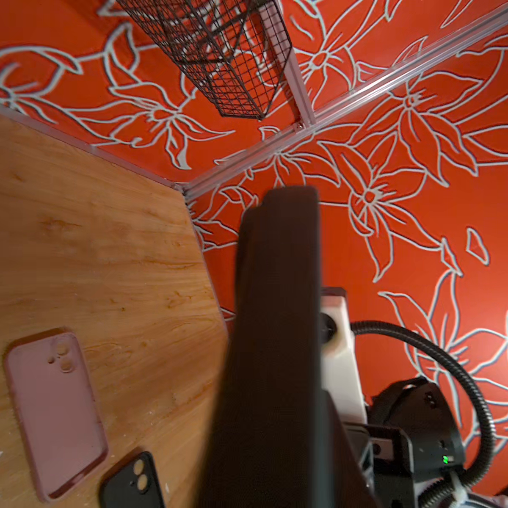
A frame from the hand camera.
Is the pink phone case near (56,409) inside 20 cm of the manipulator's finger tips?
A. Yes B. No
B
Is the black case near (133,479) inside 50 cm of the manipulator's finger tips?
A. No B. Yes
B
